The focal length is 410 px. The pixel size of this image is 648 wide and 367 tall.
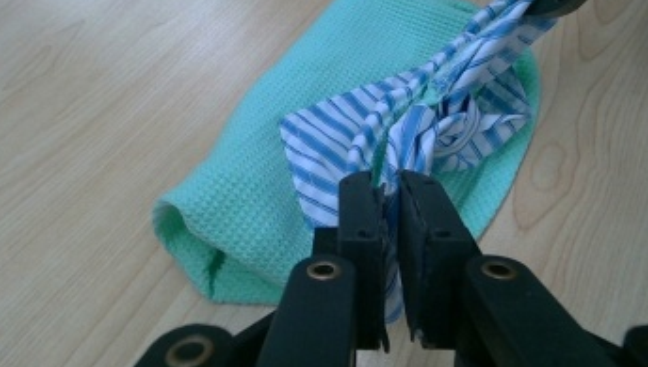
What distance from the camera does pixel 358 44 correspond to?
0.20 meters

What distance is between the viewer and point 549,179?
164 millimetres

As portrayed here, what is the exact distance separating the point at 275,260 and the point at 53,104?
6.67 inches

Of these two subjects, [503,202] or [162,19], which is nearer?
[503,202]

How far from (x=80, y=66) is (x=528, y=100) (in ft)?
0.79

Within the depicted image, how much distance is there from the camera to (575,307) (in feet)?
0.46

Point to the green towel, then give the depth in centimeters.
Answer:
(255, 192), 15.2 centimeters

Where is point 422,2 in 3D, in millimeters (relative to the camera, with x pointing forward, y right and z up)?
(205, 50, 92)

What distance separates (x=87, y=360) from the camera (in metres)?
0.16

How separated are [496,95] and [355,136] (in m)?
0.07

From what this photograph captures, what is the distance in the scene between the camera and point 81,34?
25.3 centimetres

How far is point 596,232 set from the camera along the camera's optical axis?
15.1cm

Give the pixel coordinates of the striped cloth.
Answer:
[415, 117]

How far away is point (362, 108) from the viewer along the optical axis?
0.17m

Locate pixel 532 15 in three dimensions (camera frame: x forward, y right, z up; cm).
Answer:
(13.2, 6.9, 5.6)

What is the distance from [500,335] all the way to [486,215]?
0.11 m

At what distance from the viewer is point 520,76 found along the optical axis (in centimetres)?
18.4

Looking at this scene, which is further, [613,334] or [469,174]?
[469,174]

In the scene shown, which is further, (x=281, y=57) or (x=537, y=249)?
(x=281, y=57)
